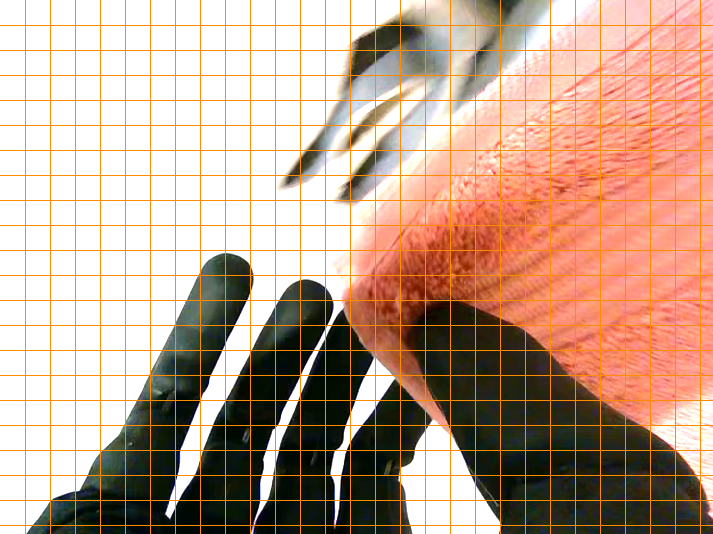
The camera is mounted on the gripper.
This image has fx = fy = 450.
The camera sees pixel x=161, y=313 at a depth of 55.7 cm.
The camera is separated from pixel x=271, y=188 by 63.8 cm.
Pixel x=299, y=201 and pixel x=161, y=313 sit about 23.7 cm from each other.
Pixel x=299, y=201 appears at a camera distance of 64.6 cm.
